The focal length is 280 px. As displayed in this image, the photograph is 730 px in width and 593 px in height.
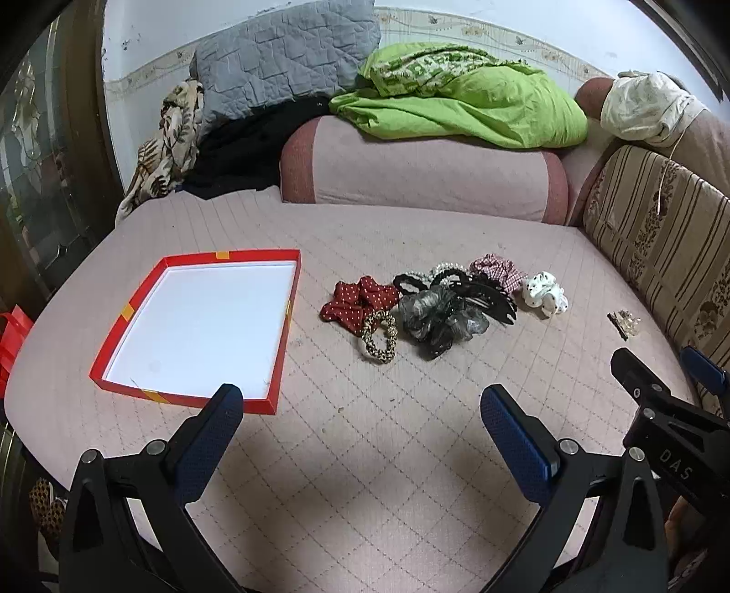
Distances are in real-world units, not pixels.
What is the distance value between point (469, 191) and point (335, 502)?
680 mm

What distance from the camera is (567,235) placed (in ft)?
1.92

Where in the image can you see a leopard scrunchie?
(379, 337)

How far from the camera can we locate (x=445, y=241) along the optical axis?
50.5 cm

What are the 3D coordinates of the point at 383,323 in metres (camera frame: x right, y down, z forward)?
(0.026, 0.023, 0.353)

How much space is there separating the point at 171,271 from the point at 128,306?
0.395 feet

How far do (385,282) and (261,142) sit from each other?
54.0 cm

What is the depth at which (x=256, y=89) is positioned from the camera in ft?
1.87

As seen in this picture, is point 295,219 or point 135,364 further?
point 295,219

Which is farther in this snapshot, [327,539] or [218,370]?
[218,370]

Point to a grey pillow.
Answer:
[283, 54]

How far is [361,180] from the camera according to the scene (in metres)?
0.63

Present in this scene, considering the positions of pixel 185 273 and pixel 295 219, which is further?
pixel 295 219

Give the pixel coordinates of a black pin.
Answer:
[616, 324]

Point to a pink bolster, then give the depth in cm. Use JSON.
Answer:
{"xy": [420, 173], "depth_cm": 60.5}

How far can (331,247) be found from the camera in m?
0.48

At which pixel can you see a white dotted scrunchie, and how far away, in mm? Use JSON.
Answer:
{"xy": [545, 297], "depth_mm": 342}

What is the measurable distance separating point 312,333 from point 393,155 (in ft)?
1.58

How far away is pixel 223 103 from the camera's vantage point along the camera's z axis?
0.57 meters

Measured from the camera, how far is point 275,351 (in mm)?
305

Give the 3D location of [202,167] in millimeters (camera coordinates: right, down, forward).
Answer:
(-474, -406, 654)

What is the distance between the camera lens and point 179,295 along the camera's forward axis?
1.201 feet

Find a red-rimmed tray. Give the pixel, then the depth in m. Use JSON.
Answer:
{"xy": [287, 314], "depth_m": 0.314}
